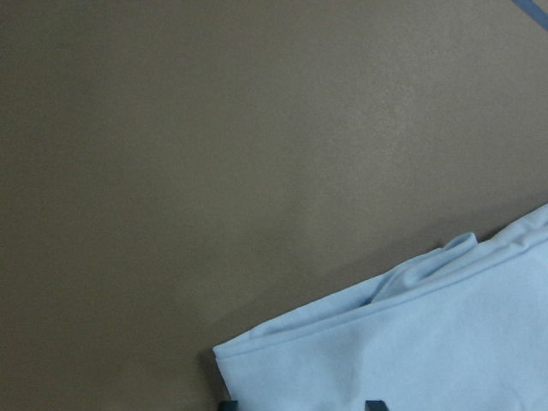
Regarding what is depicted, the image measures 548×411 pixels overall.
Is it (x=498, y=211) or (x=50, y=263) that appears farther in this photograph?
(x=498, y=211)

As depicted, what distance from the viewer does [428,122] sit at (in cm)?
19.8

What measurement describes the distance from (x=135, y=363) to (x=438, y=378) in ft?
0.424

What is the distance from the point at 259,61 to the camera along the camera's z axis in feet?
0.569

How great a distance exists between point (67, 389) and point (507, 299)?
19.2 centimetres

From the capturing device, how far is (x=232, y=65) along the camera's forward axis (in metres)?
0.169

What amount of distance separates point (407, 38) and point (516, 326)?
15.0 cm

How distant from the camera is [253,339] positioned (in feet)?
0.509

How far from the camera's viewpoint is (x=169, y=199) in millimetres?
157

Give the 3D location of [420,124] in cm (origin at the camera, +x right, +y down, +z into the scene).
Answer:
(7.2, -4.1, 19.6)

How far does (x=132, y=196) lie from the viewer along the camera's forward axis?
0.501 feet

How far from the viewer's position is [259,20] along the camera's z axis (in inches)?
6.89

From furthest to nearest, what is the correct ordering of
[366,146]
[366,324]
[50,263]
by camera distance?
[366,146] > [366,324] > [50,263]

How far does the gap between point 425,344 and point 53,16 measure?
0.202 m

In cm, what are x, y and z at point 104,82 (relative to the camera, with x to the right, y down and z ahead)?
(-6.5, -4.8, 15.3)

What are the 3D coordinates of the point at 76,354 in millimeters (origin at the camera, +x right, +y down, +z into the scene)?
(-71, 52, 142)

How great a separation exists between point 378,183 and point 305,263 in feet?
0.171

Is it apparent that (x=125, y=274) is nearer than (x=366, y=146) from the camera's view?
Yes

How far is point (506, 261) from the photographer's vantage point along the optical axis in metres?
0.189

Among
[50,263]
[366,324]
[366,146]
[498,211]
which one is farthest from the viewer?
[498,211]

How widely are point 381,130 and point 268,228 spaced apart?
2.87 inches

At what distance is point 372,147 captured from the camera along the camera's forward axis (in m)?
0.187

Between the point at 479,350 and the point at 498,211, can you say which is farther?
the point at 498,211
